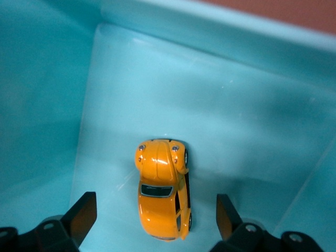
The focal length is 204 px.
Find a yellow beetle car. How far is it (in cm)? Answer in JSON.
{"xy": [161, 195], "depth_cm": 17.4}
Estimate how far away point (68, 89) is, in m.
0.180
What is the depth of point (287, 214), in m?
0.186
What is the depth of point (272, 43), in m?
0.090
